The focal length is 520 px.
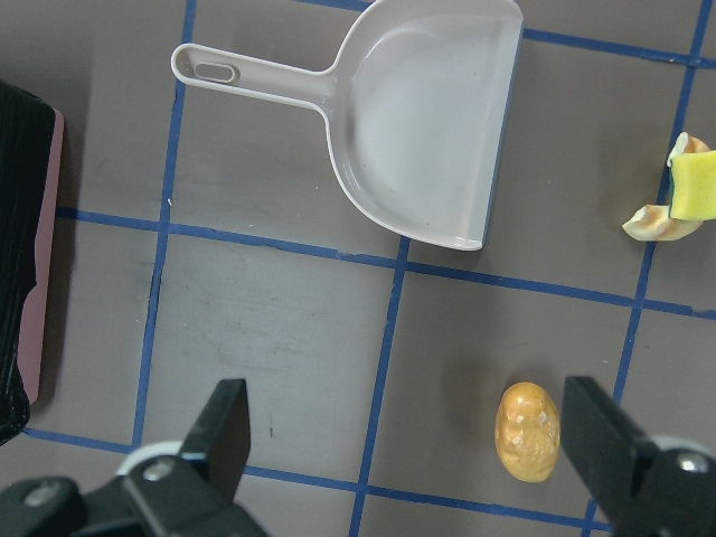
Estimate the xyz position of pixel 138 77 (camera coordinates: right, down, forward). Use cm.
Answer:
(-22.2, -18.3, 50.6)

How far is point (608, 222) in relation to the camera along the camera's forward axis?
51.1 cm

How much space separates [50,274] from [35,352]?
7.9cm

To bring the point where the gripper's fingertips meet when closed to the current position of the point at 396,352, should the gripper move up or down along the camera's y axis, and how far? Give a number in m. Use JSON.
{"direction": "down", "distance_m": 0.049}

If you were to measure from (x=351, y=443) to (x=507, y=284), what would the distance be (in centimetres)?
22.6

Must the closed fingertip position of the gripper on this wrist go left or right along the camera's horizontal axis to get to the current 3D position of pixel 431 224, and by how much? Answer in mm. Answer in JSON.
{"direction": "right", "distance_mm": 51}

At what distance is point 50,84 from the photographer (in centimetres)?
50.8

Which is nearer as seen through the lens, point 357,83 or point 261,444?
point 357,83

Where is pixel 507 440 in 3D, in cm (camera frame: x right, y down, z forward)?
(12.9, 16.1, 48.2)

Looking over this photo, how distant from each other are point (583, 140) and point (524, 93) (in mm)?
73

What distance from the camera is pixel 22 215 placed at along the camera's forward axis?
1.528ft

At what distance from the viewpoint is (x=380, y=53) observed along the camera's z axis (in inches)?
19.53

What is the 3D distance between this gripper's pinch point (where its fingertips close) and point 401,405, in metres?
0.389

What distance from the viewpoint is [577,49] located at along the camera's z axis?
496 mm

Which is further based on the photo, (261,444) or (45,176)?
(261,444)

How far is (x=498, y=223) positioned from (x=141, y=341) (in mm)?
378

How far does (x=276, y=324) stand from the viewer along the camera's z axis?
528mm

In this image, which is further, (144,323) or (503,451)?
(144,323)

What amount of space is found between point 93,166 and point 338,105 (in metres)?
0.250

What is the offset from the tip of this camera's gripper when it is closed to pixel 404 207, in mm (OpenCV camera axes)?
(25, -96, 352)

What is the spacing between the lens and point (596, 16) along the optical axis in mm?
492

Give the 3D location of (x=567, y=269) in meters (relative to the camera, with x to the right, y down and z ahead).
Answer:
(0.198, 0.003, 0.516)

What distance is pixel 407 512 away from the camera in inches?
21.45

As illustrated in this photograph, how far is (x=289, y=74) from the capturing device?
433 millimetres

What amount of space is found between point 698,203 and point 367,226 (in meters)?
0.296
